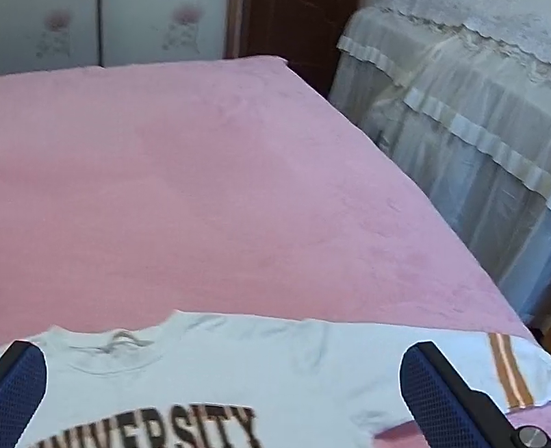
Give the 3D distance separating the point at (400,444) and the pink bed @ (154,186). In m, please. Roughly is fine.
roughly 0.64 m
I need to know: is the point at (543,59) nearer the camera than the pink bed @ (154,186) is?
no
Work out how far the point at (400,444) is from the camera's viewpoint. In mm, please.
roughly 445 mm
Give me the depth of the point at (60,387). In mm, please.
roughly 430 mm
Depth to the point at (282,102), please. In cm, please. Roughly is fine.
roughly 125 cm
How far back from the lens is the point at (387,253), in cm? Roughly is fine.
roughly 73 cm
